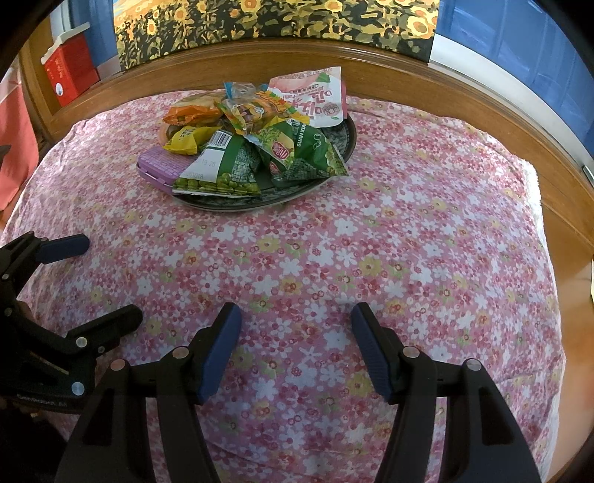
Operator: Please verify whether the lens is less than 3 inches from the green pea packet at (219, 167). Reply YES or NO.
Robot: NO
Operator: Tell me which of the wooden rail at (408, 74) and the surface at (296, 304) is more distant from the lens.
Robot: the wooden rail at (408, 74)
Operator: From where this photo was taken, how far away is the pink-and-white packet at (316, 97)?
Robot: 6.3 inches
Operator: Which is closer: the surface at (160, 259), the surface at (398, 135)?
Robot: the surface at (160, 259)
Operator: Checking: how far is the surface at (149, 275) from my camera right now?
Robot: 4.8 inches
